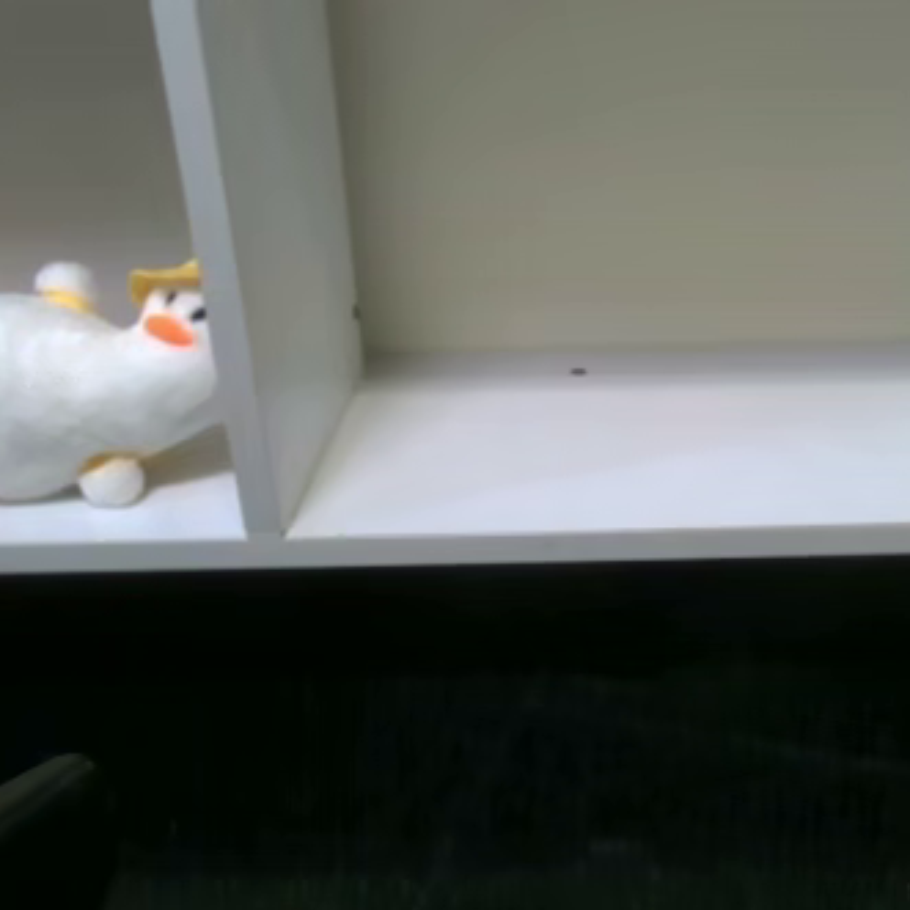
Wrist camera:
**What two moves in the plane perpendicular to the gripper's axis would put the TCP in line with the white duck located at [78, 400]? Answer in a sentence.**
To center the white duck located at [78, 400] on the tool axis, the gripper moves 16.9 centimeters to the left and 4.6 centimeters down.

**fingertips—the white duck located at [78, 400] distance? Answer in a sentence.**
Distance from the claw tips to the white duck located at [78, 400] is estimated at 28.4 centimeters.

